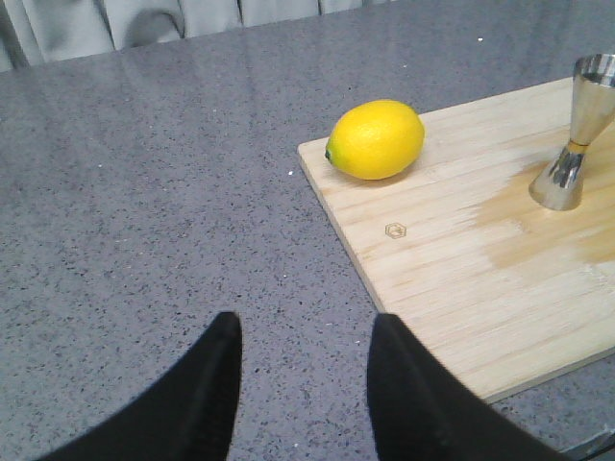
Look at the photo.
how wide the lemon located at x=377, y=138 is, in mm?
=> Something like 75 millimeters.
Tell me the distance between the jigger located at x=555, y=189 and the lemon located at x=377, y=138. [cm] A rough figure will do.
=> Best guess: 15 centimeters.
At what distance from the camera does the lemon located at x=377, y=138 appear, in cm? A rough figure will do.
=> Depth: 38 centimeters.
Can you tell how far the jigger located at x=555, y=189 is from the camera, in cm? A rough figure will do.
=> 39 centimeters, roughly.
